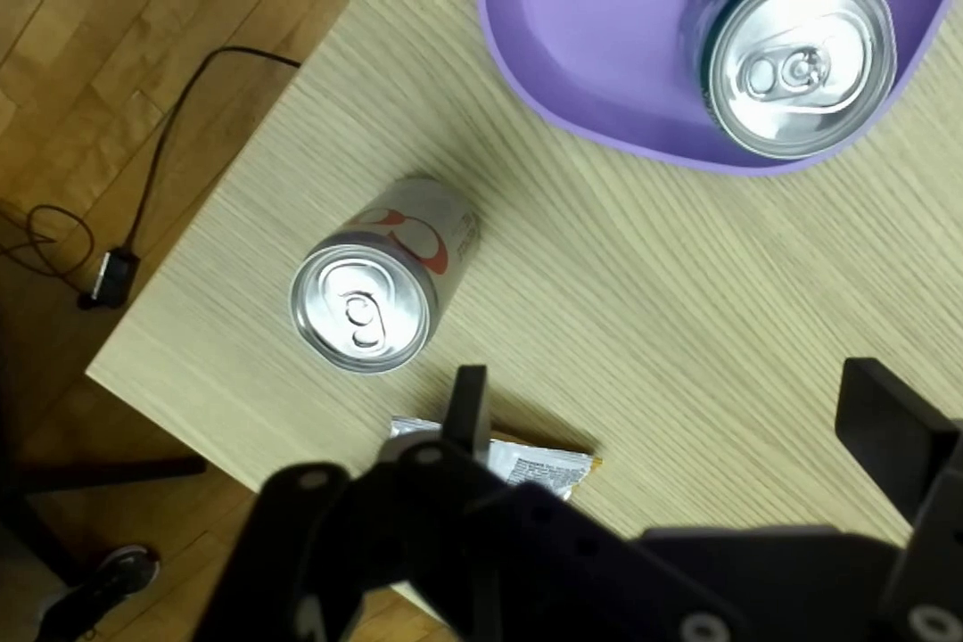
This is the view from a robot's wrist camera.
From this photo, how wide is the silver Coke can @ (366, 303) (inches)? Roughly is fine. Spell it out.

two inches

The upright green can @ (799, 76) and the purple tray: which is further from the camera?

the purple tray

